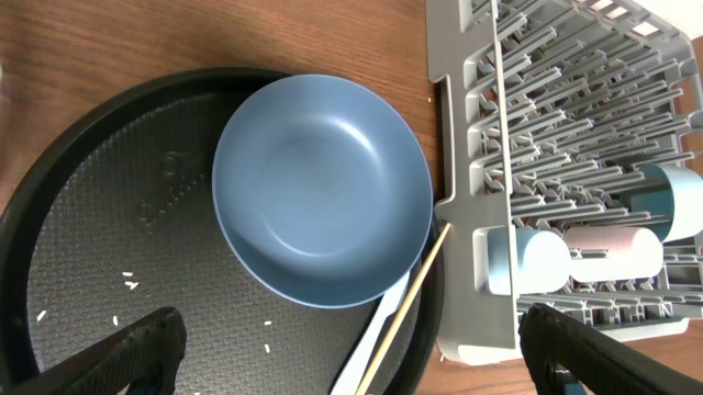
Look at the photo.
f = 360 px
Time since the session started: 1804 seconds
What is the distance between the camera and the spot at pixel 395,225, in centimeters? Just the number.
35.7
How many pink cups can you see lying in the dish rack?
There is one pink cup in the dish rack.
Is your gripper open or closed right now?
My gripper is open.
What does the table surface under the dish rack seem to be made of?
It seems to be made of wood.
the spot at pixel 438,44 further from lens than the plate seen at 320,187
yes
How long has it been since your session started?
It has been 1804 seconds since the session started.
